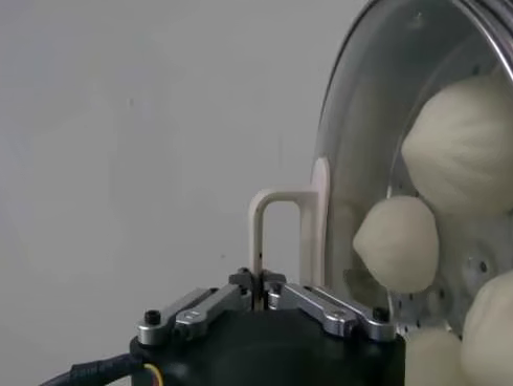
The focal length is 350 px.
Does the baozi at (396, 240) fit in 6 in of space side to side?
Yes.
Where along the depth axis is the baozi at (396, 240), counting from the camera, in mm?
258 mm.
